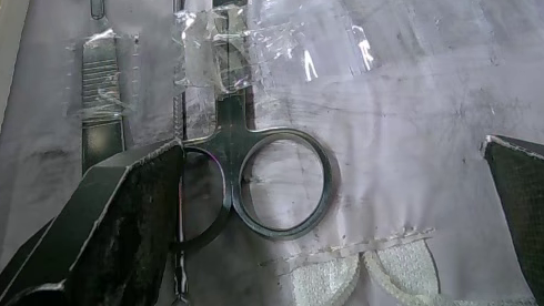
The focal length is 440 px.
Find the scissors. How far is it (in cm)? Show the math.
Pixel: (233, 142)
Endpoints: (183, 144), (329, 156)
Span in pixels = sqrt((329 - 183)^2 + (156 - 144)^2) = 146 px
Physical span ≈ 3.5 cm
Distance = focal length * physical span / span in pixels = 440 * 3.5 / 146 = 10.5 cm
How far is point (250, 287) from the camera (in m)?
0.09
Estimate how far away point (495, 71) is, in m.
0.11
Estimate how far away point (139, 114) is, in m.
0.11
